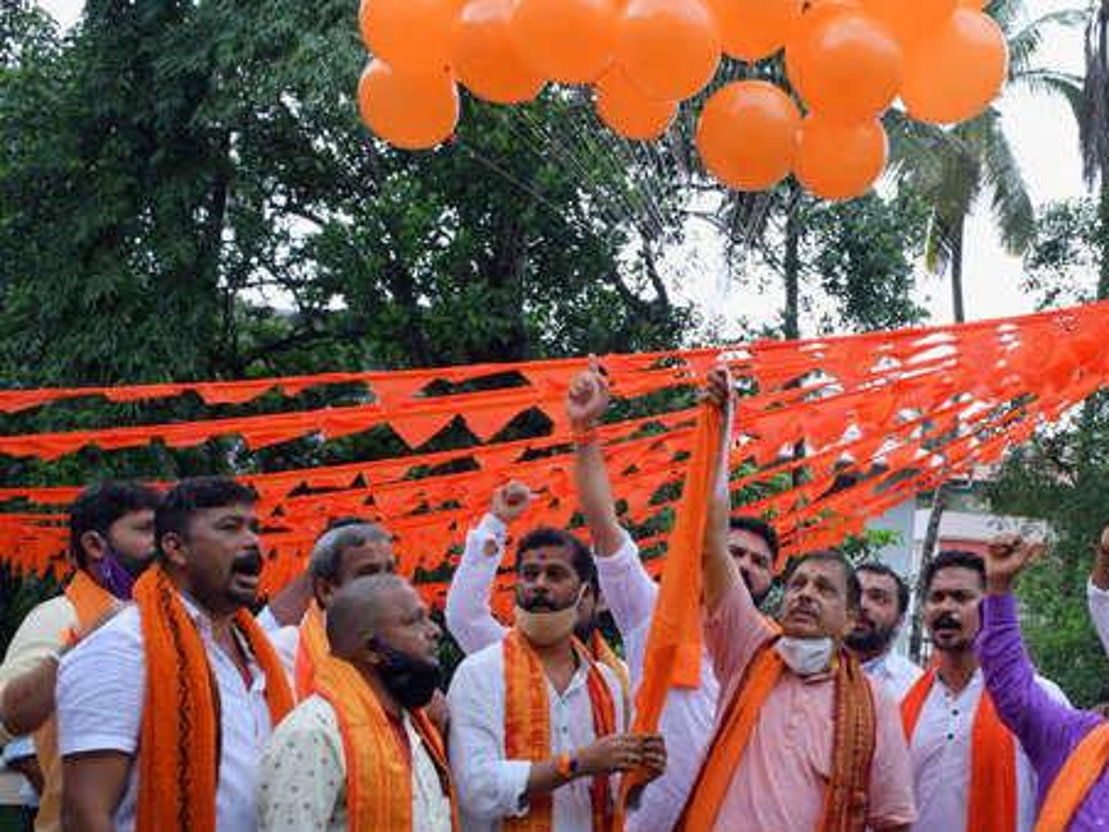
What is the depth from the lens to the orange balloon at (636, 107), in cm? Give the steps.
Opposite edges: (595, 82), (667, 127)
True size across the view ≈ 34.2 cm
Size in the image = √((667 − 595)² + (127 − 82)²) = 85 px
Focal length ≈ 1160 px
Distance = focal length × true size ÷ size in the image = 1160 × 34.2 ÷ 85 = 466.7 cm
